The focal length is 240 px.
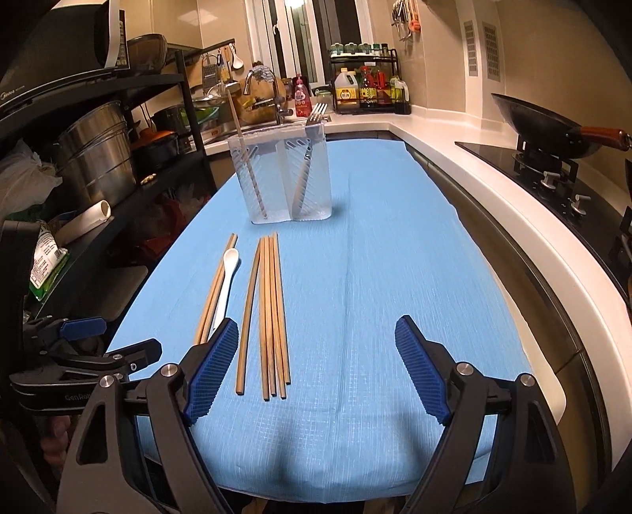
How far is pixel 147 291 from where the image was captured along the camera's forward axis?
12.00 inches

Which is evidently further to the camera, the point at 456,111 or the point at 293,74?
the point at 293,74

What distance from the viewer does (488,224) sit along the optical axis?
33.3cm

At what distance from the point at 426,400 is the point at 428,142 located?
25.60 inches

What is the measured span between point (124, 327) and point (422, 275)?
399 mm

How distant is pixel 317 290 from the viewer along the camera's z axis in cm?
26.9

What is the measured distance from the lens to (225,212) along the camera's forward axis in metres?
0.47

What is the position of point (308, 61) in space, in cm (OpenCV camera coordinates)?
(-4.7, -126.0, 116.8)

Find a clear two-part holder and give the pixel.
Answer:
(282, 178)

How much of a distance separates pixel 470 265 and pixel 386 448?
0.23 m

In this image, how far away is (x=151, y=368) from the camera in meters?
0.20

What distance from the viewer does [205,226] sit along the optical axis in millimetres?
433

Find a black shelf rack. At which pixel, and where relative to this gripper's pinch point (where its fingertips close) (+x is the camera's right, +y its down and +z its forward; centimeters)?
[151,84], offset (-53.9, -61.2, 36.9)

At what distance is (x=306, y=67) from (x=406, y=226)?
1.47 metres

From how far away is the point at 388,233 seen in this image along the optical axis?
334 mm

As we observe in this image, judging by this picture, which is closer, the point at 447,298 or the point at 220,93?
the point at 447,298

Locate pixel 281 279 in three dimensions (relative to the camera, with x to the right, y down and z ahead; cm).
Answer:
(-4.1, 2.5, 29.0)

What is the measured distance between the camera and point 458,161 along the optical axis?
0.41 meters

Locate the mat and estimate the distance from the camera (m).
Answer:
(395, 245), 0.312 m

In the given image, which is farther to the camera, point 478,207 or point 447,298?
point 478,207
